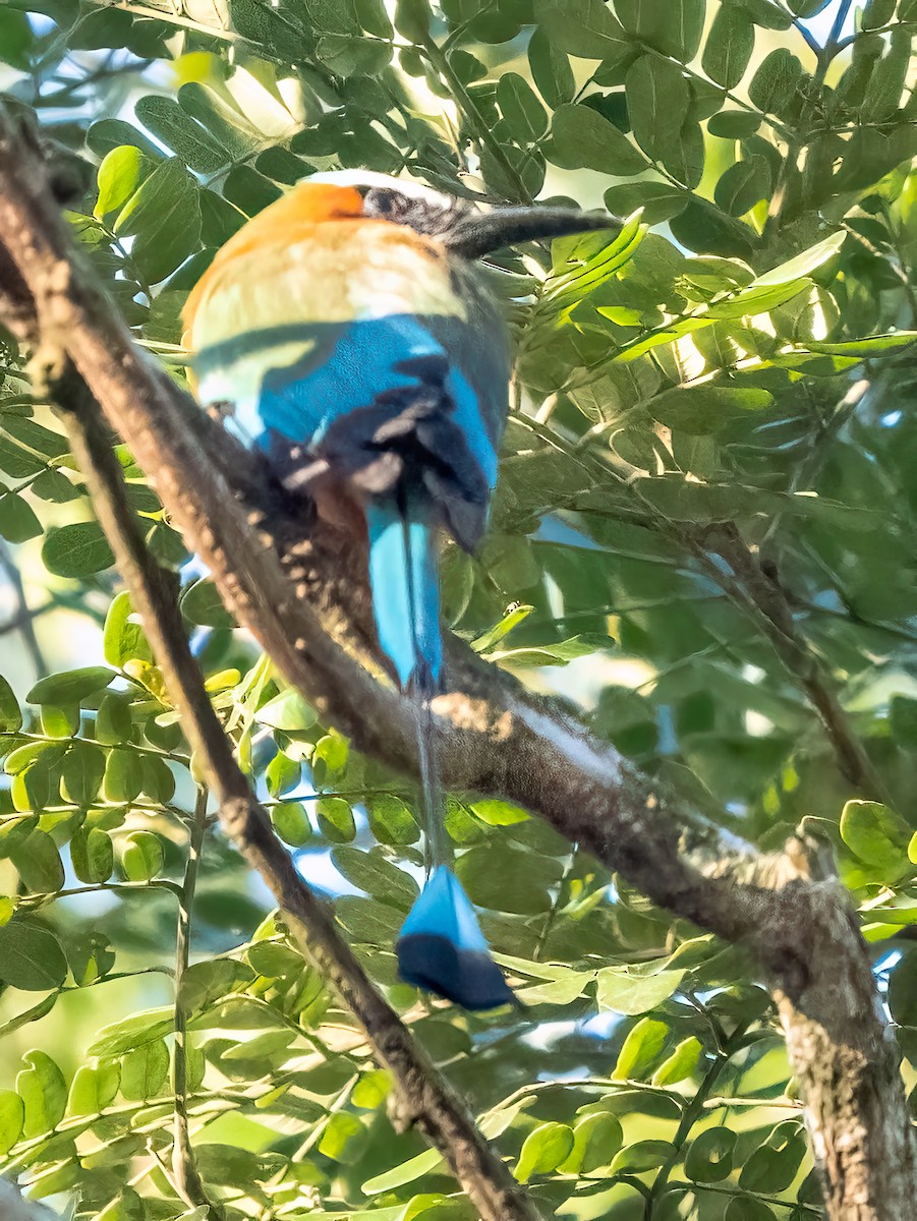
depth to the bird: 50.2 centimetres
